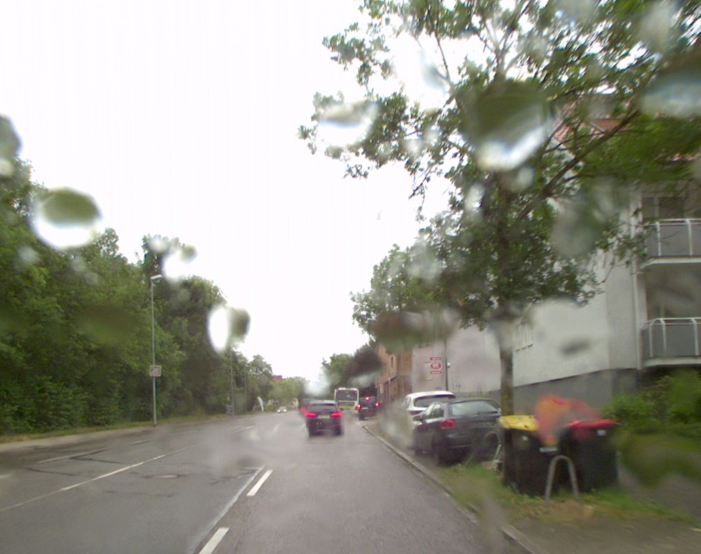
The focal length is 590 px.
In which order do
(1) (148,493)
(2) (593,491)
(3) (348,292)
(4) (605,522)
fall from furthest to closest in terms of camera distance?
1. (3) (348,292)
2. (1) (148,493)
3. (2) (593,491)
4. (4) (605,522)

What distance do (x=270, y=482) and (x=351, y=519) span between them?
131 inches

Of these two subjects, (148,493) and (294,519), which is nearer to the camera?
(294,519)

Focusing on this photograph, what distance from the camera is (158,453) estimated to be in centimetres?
1534

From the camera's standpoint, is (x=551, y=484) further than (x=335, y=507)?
Yes

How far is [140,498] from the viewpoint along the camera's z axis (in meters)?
8.13

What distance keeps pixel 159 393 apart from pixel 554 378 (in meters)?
35.7

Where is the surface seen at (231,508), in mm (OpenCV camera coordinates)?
(-1651, 3107, 7590)

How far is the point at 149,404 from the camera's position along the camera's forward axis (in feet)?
151

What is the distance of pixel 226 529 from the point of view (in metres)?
6.30

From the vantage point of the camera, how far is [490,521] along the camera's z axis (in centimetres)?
682

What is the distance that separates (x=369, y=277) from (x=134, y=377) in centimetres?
2483

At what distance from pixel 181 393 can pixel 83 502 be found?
53400mm

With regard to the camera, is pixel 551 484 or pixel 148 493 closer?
pixel 551 484

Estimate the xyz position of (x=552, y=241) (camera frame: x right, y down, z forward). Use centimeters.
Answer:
(317, -48, 991)

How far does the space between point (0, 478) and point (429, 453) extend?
966cm

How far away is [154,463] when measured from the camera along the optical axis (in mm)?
12743

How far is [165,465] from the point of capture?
40.4ft

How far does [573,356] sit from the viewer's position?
745 inches

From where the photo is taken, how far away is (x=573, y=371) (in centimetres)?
1883

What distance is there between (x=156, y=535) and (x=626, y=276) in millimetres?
15039

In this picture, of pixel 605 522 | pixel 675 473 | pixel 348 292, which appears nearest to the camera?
pixel 605 522

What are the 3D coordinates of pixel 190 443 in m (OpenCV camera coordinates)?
(-5.26, 5.35, 18.48)
